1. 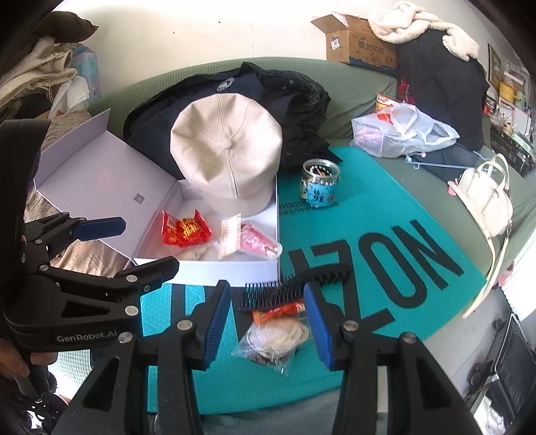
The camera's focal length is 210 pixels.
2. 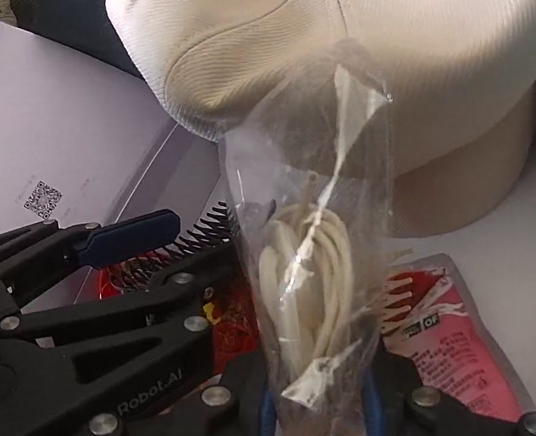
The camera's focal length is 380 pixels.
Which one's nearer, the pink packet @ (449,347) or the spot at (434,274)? The pink packet @ (449,347) is nearer.
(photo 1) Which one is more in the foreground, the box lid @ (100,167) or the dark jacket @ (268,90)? The box lid is closer to the camera.
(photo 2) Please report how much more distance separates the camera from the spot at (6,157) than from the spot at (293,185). by 4.0 inches
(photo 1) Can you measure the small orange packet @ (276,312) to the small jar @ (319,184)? Approximately 9.9 inches.
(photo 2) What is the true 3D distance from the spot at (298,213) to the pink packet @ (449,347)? Straight line: 2.9 inches.
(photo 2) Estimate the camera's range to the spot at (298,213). Approximately 3.4 inches.
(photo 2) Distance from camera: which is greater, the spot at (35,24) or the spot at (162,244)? The spot at (35,24), by depth.
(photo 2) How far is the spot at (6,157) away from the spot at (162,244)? The distance is about 4.9 inches.
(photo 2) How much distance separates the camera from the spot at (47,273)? Maybe 5.7 inches.
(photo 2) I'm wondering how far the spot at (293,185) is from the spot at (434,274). Close to 3.7 inches.
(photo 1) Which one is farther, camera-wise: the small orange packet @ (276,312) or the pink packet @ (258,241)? The pink packet lies farther out.
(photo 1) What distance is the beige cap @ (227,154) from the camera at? It's about 14.5 inches away.
